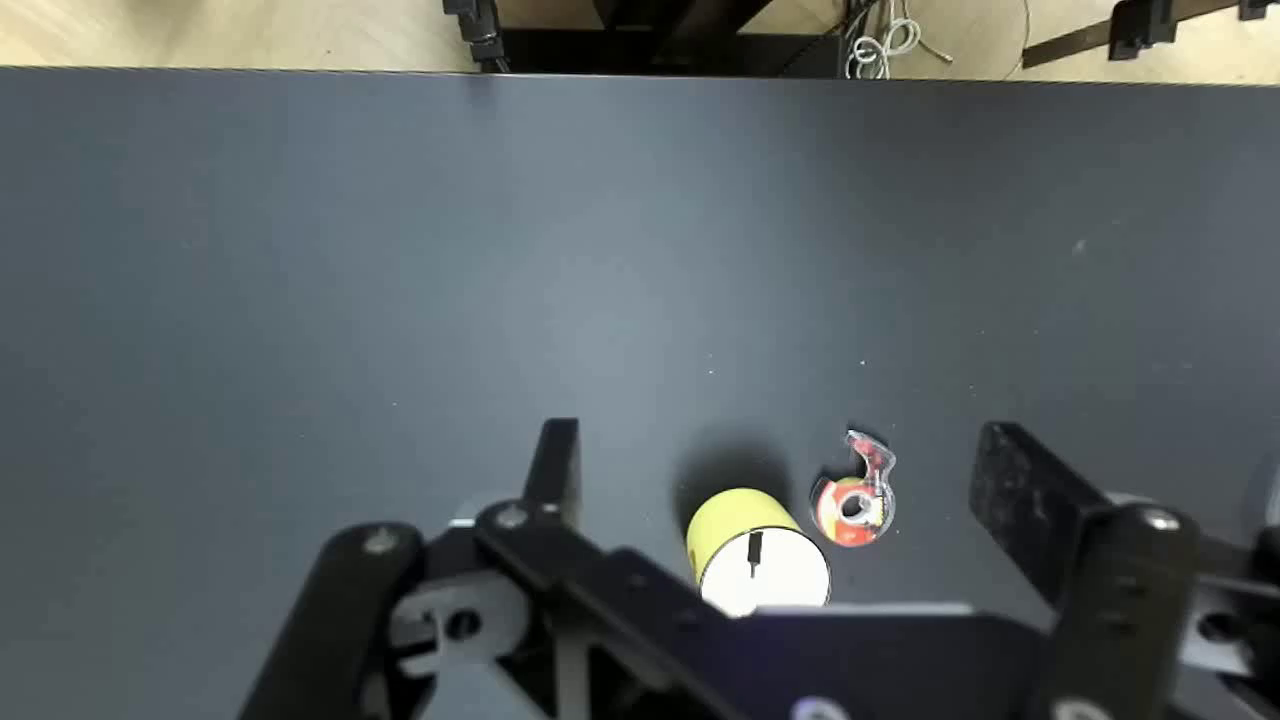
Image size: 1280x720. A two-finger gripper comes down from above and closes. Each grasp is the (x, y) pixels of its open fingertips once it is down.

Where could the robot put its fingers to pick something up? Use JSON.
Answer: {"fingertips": [[839, 457], [874, 545]]}

